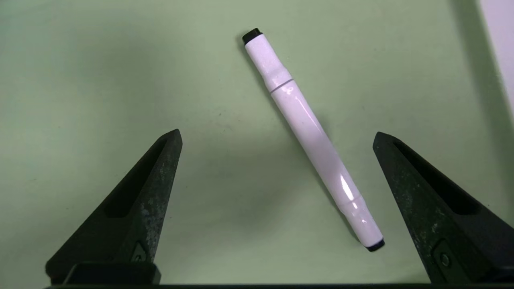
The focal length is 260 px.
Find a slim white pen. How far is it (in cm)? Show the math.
Pixel: (309, 132)
Edge pixels: (249, 31), (378, 248)
Size in pixels = sqrt((378 - 249)^2 + (248 - 31)^2) = 252 px
Actual size: about 15.0 cm
Distance from the camera = focal length * actual size / size in pixels = 260 * 15.0 / 252 = 15.5 cm
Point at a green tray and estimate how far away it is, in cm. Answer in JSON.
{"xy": [100, 80], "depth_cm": 16.1}
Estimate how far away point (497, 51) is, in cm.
16.9
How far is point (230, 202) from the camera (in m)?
0.167
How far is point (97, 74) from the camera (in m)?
0.161
